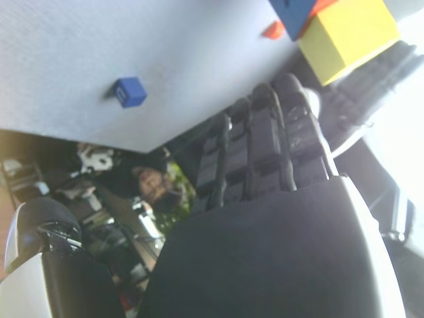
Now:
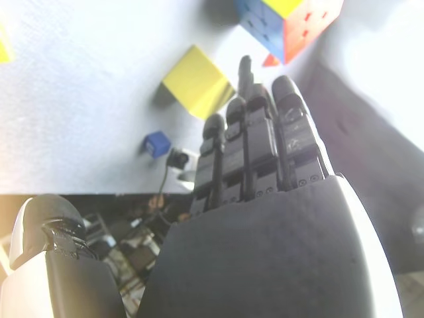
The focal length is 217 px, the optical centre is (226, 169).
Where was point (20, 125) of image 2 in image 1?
out of view
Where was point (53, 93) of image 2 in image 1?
out of view
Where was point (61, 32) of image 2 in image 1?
out of view
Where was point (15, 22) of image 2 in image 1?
out of view
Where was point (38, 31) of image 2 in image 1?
out of view
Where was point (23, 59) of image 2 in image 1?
out of view
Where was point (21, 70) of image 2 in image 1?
out of view
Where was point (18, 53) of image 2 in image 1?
out of view
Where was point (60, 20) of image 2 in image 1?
out of view
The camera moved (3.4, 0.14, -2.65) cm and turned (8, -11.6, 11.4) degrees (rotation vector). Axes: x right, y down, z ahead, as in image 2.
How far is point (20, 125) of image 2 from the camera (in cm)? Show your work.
In image 1: out of view, so can't triangulate
Depth ~ 21.4 cm
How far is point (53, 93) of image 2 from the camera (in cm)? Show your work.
In image 1: out of view, so can't triangulate
Depth ~ 21.5 cm
